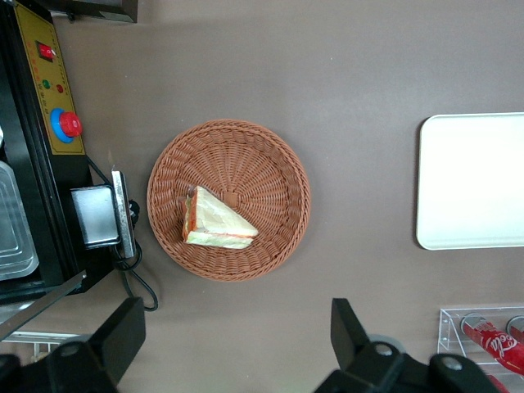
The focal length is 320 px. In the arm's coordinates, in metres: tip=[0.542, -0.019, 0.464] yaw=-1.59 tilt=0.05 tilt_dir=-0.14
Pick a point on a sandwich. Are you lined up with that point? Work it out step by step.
Sandwich: at (214, 221)
Where the gripper would land: (255, 201)
Error right in the image ≈ -0.067 m
Error up in the image ≈ -0.024 m
Image right, in the arm's axes = (cos(yaw), sin(yaw)) = (cos(-1.59), sin(-1.59)) = (-0.019, -1.000)
Image up, in the arm's axes = (-sin(yaw), cos(yaw)) = (1.000, -0.019)
Move = error right · image right + error up · image up = -0.067 · (-0.019, -1.000) + (-0.024) · (1.000, -0.019) = (-0.023, 0.067) m
New position = tip + move = (0.542, -0.019) + (-0.023, 0.067) = (0.519, 0.048) m
Distance to move = √((-0.023)² + 0.067²) = 0.071 m
Lined up (within 0.02 m)? 0.071 ≥ 0.02, so no
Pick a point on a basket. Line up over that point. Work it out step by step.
Basket: at (271, 160)
Where the gripper would land: (255, 201)
Error right in the image ≈ 0.032 m
Error up in the image ≈ 0.076 m
Image right, in the arm's axes = (cos(yaw), sin(yaw)) = (cos(-1.59), sin(-1.59)) = (-0.019, -1.000)
Image up, in the arm's axes = (-sin(yaw), cos(yaw)) = (1.000, -0.019)
Move = error right · image right + error up · image up = 0.032 · (-0.019, -1.000) + 0.076 · (1.000, -0.019) = (0.075, -0.033) m
New position = tip + move = (0.542, -0.019) + (0.075, -0.033) = (0.617, -0.052) m
Distance to move = √(0.075² + (-0.033)²) = 0.082 m
Lined up before the move (within 0.02 m)? 0.082 ≥ 0.02, so no
